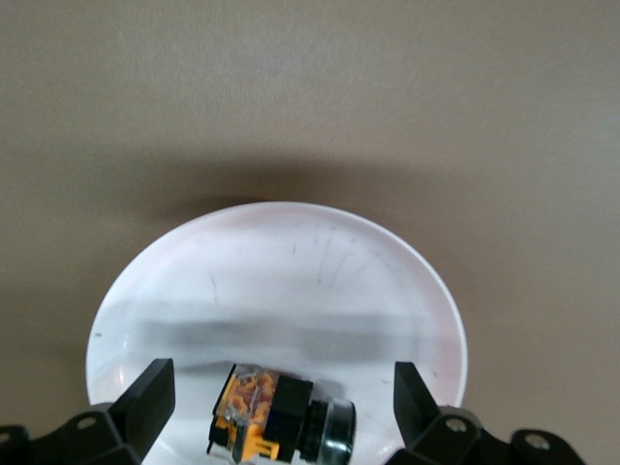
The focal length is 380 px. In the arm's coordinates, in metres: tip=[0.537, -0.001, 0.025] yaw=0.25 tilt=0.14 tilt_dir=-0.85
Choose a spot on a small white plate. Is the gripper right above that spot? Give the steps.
Small white plate: at (304, 290)
Going straight down, the gripper lands at: (287, 333)
Offset right in the image ≈ 0.009 m
Offset up in the image ≈ 0.024 m
Image right, in the arm's axes = (cos(yaw), sin(yaw)) = (cos(0.25), sin(0.25)) = (0.969, 0.247)
Image up, in the arm's axes = (-sin(yaw), cos(yaw)) = (-0.247, 0.969)
Move = offset right × image right + offset up × image up = 0.009 × (0.969, 0.247) + 0.024 × (-0.247, 0.969) = (0.003, 0.025) m
Target = tip + move = (0.537, -0.001) + (0.003, 0.025) = (0.540, 0.024) m
Distance to move = √(0.003² + 0.025²) = 0.025 m
Lined up (within 0.02 m)? 0.025 ≥ 0.02, so no
